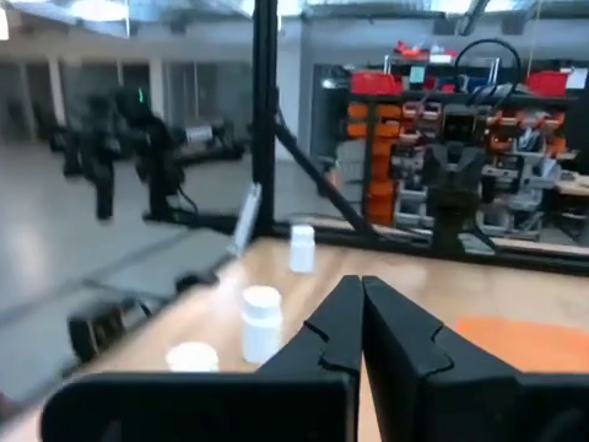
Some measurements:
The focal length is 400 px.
**Please compare pixel (378,388) and pixel (92,68) and say which is nearer to the camera.**
pixel (378,388)

**Who's closer to the camera, pixel (339,174) or pixel (227,297)?**
pixel (227,297)

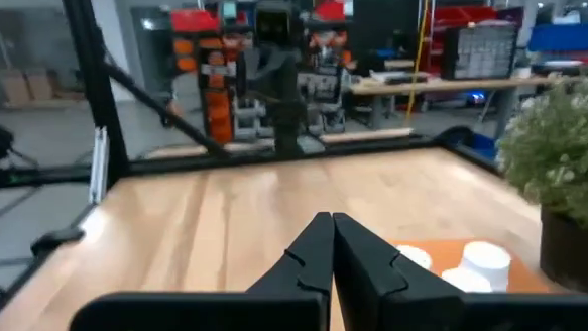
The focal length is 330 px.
**Please compare pixel (425,154) and pixel (226,200) and say which is nearer to the camera.**
pixel (226,200)

**Who's closer to the camera, pixel (217,277) or pixel (156,308)?**
pixel (156,308)

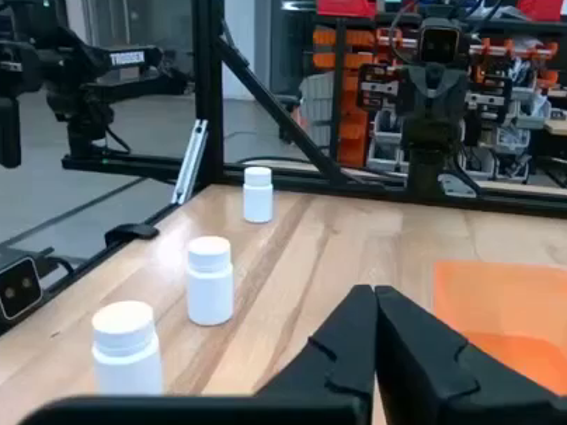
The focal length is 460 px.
**Please compare pixel (424,265) and pixel (3,209) and say which is nearer to the camera.**
pixel (424,265)

**Who's closer to the camera, pixel (197,298) or pixel (202,188)?**
pixel (197,298)

